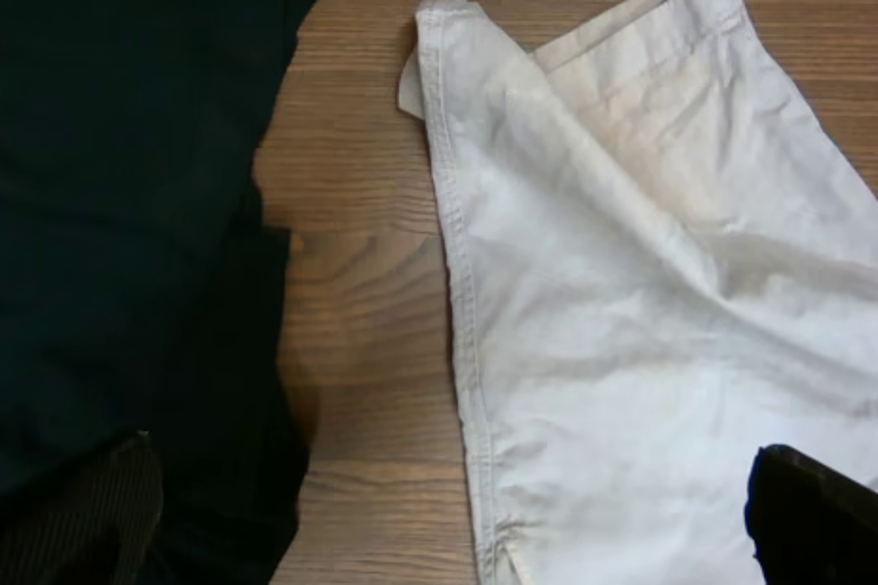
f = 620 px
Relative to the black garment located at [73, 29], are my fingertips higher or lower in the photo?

lower

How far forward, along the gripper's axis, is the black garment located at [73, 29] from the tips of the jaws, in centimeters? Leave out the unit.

24.9

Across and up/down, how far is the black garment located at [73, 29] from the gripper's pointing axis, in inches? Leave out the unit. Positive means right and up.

(-7.5, 1.5)

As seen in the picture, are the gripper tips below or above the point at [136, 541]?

above

